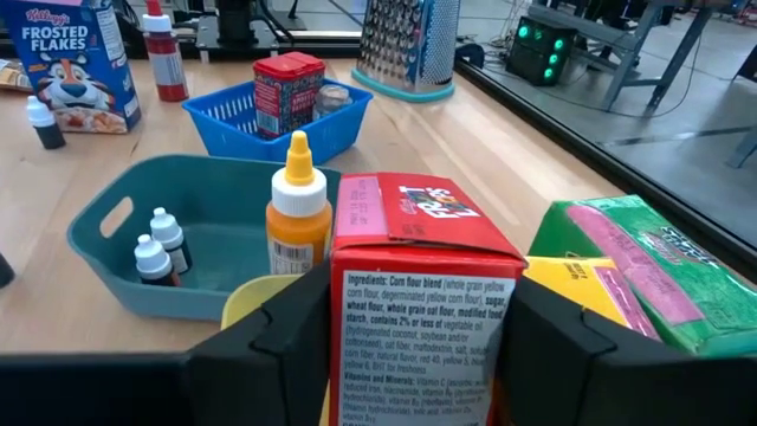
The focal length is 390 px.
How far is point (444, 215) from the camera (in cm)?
10.1
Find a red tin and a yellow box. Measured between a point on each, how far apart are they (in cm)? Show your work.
Red tin: at (286, 92), depth ~ 36.6 cm
Yellow box: at (586, 290), depth ~ 10.8 cm
Offset across the image ~ 19.8 cm
Depth offset = 36.6 - 10.8 = 25.8 cm
Distance = sqrt(offset across the image**2 + depth offset**2) = sqrt(19.8**2 + 25.8**2) = 32.5 cm
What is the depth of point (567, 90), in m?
3.387
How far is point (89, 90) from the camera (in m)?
0.369
